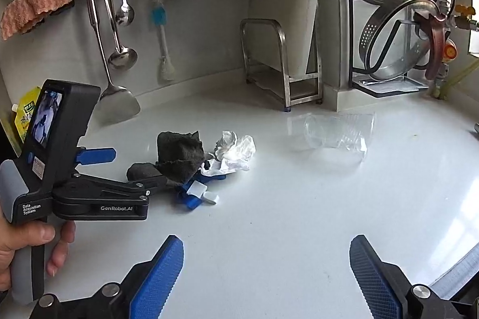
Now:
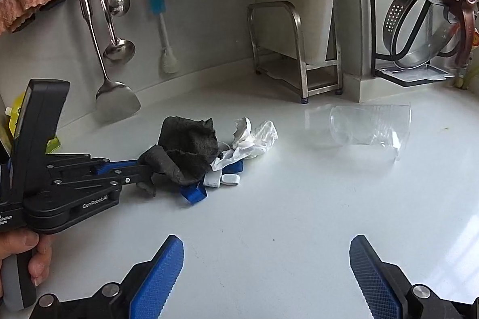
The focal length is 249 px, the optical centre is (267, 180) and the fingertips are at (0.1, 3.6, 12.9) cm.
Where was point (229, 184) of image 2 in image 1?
[216, 189]
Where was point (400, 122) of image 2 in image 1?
[366, 129]
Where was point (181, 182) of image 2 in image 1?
[174, 186]
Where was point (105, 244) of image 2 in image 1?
[101, 247]
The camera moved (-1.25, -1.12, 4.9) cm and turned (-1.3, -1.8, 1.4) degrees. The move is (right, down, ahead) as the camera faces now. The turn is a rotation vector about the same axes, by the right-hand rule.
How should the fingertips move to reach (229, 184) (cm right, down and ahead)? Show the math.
Same point in image 1: (216, 189)
Lens distortion: small
Corrected for the turn = (216, 189) rotated by (1.3, 1.8, -1.4) degrees = (224, 184)
Shift in x = 224 − 229 = -5 px, too small to triangulate
Depth by eye ≈ 26.3 cm
Right of the camera = (x − centre x) × depth ÷ focal length = (229 − 267) × 26.3 ÷ 249 = -4.0 cm
Down from the camera = (y − centre y) × depth ÷ focal length = (184 − 180) × 26.3 ÷ 249 = 0.4 cm
From the fingertips = (right, down, depth) − fingertips = (-4.0, 0.4, 26.3) − (0.1, 3.6, 12.9) = (-4.1, -3.2, 13.4) cm
Is that point where the fingertips would close? no
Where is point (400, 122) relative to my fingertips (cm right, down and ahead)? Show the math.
Same point in image 1: (366, 129)
Lens distortion: too large to triangulate
Depth by eye ≈ 23.0 cm
Right of the camera ≈ 14.1 cm
Down from the camera ≈ -6.0 cm
From the fingertips = (right, down, depth) − fingertips = (14.1, -6.0, 23.0) − (0.1, 3.6, 12.9) = (14.0, -9.6, 10.1) cm
Is that point where the fingertips would close? no
